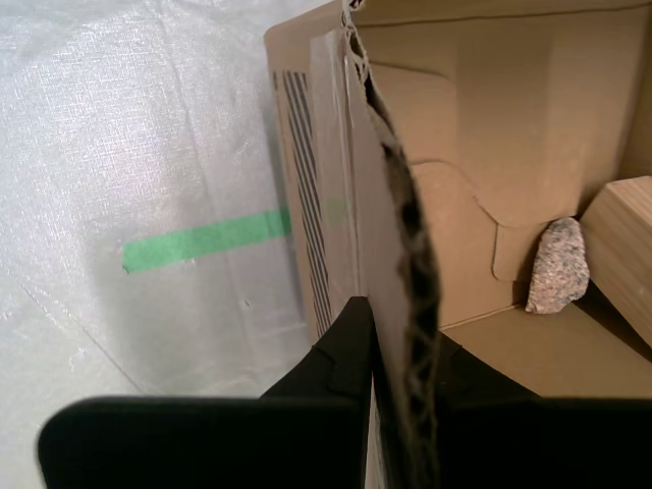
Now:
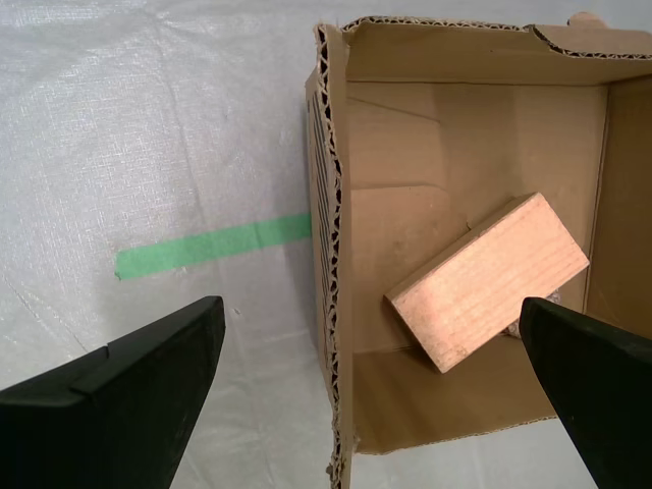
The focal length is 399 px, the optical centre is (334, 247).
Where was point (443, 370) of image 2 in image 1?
moved
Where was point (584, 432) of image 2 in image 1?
on the gripper
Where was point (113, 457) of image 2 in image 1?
on the gripper
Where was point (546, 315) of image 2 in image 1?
on the gripper
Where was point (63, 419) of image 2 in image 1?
on the gripper
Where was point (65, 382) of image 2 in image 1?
on the gripper
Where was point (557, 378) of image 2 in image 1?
on the gripper
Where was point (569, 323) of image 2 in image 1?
on the gripper
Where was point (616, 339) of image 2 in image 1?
on the gripper
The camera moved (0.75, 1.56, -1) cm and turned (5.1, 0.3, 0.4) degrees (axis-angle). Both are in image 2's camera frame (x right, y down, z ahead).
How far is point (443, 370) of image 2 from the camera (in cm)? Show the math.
In image 1: it moved, so can't triangulate
Depth ~ 25.2 cm
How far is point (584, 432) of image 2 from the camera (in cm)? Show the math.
In image 1: it moves with the camera, so can't triangulate
Depth ~ 8.2 cm
